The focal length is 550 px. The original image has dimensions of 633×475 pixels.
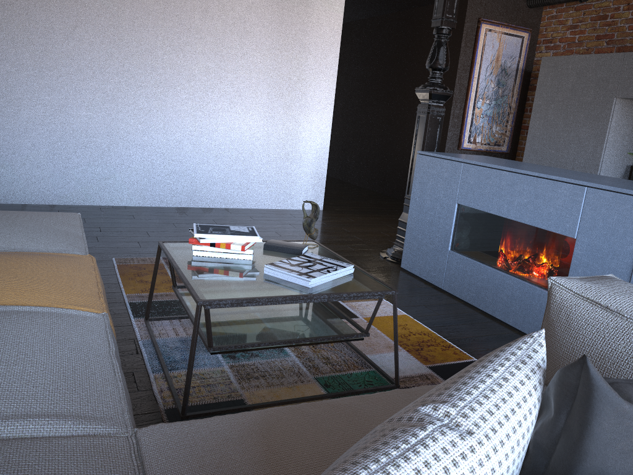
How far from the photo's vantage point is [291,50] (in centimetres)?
535

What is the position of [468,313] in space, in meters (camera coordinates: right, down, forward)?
(0.87, 0.41, 3.14)

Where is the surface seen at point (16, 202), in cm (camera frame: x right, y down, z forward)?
(-256, -33, 469)

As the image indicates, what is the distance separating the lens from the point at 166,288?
9.82 feet

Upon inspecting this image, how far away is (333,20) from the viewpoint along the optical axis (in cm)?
545

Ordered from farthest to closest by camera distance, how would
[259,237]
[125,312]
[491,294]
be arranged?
[491,294] → [125,312] → [259,237]

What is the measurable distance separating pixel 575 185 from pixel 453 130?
3956 millimetres

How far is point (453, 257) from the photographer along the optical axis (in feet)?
11.1

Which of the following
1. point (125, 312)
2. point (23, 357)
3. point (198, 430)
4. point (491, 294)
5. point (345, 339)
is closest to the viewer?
point (198, 430)

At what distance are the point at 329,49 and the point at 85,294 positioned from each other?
436 centimetres

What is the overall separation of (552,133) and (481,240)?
293cm

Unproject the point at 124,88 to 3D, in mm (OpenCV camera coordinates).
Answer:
(-1687, -1338, 4818)

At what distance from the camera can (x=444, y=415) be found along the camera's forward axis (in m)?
0.64

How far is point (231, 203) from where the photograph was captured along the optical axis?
549 cm

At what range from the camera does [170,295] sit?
2.90m

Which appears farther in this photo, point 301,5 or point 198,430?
point 301,5

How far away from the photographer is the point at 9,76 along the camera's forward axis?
4.44 m

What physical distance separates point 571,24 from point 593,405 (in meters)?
6.60

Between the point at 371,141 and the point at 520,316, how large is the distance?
17.5 ft

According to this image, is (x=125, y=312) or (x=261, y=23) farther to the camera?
(x=261, y=23)

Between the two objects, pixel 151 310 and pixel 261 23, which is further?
pixel 261 23

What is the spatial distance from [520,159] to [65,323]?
634 centimetres

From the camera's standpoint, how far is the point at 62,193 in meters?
4.82
